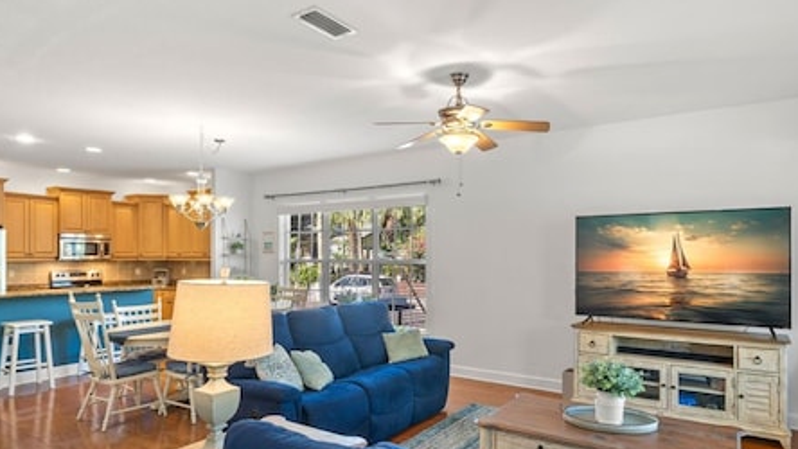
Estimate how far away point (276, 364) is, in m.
3.271
